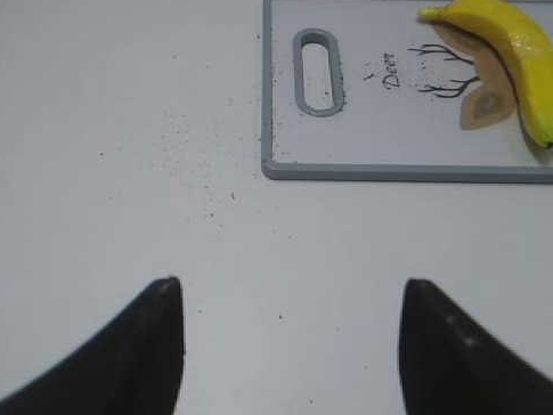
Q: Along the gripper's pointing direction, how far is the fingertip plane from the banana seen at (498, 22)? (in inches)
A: 15.3 in.
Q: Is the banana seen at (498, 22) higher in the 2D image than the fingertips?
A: Yes.
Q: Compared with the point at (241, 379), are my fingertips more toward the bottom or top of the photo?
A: The fingertips are nearer the top of the photo than the point at (241, 379).
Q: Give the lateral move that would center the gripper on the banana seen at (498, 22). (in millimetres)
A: 179 mm right, more or less.
